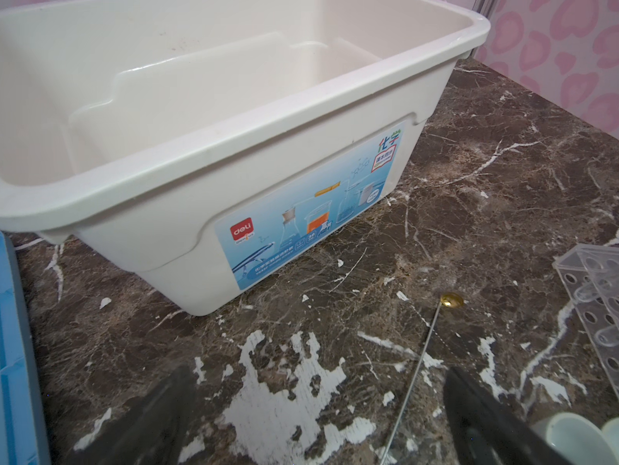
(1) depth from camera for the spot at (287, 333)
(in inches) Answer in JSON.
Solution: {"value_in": 9.2}
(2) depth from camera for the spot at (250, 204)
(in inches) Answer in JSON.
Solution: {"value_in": 6.6}
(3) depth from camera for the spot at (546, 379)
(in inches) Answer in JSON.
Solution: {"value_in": 8.4}
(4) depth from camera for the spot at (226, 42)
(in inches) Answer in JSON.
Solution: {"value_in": 11.3}
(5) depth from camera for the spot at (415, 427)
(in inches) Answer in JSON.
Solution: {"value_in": 7.7}
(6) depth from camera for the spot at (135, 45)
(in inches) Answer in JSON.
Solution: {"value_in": 9.6}
